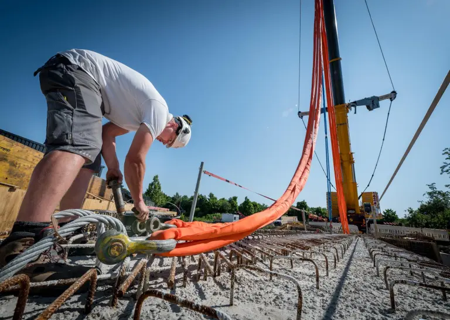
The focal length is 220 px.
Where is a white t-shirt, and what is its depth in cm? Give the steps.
Position in the image: (124, 92)
Endpoints: (72, 49), (163, 127)
Size in the image = √((163 − 72)² + (127 − 49)²) = 120 px
Physical size ≈ 62.4 cm
Distance = focal length × physical size ÷ size in the image = 220 × 62.4 ÷ 120 = 114.4 cm
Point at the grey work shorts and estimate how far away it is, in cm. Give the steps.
Position in the image: (72, 110)
Endpoints: (57, 54), (95, 172)
Size in the image = √((95 − 57)² + (172 − 54)²) = 124 px
Physical size ≈ 52.9 cm
Distance = focal length × physical size ÷ size in the image = 220 × 52.9 ÷ 124 = 93.9 cm
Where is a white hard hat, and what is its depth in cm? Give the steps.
Position in the image: (181, 131)
Endpoints: (177, 147), (186, 114)
Size in the image = √((186 − 177)² + (147 − 114)²) = 34 px
Physical size ≈ 24.4 cm
Distance = focal length × physical size ÷ size in the image = 220 × 24.4 ÷ 34 = 157.9 cm
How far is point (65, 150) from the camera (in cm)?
84.1
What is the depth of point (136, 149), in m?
1.092
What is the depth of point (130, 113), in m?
1.174
